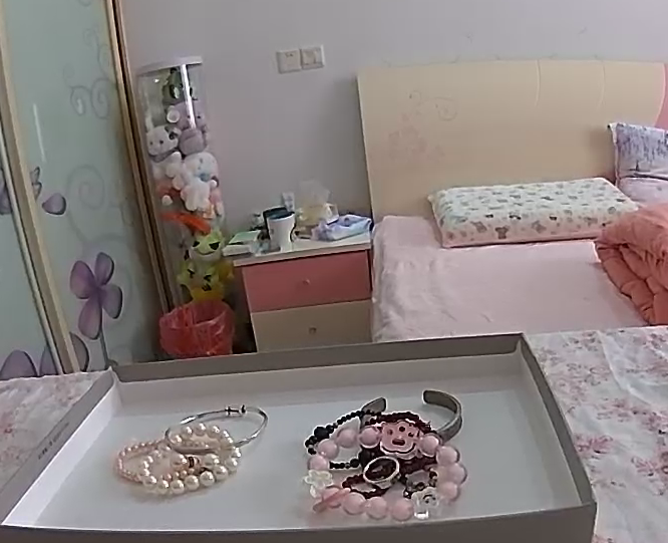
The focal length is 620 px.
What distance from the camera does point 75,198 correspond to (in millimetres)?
1842

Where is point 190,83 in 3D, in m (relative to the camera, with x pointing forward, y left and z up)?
(2.146, 0.519, 0.693)

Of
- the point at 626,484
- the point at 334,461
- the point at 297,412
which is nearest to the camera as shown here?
the point at 626,484

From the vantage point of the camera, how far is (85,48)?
1979 mm

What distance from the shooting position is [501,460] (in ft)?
1.112

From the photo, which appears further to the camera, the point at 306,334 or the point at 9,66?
the point at 306,334

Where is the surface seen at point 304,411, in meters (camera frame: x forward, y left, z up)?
(0.426, 0.021, -0.097)

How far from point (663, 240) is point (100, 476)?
1.130 meters

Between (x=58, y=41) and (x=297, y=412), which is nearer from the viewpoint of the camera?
(x=297, y=412)

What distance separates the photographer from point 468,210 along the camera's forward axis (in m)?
1.912

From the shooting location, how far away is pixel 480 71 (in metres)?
2.151

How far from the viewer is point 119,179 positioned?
2.199 m

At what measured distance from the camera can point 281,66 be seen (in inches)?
88.63

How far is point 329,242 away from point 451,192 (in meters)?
0.465

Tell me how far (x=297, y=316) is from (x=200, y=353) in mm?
356

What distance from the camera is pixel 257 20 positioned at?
2209 millimetres

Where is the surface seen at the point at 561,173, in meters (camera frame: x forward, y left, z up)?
(2.194, -0.836, 0.389)

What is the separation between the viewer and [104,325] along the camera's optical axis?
1945mm

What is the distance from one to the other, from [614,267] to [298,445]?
1342 millimetres

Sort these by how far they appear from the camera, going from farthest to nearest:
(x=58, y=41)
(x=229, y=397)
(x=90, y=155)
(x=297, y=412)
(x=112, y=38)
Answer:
(x=112, y=38)
(x=90, y=155)
(x=58, y=41)
(x=229, y=397)
(x=297, y=412)

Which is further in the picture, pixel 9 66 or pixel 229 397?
pixel 9 66

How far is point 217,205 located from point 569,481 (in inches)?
81.39

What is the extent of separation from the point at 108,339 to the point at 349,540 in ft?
6.125
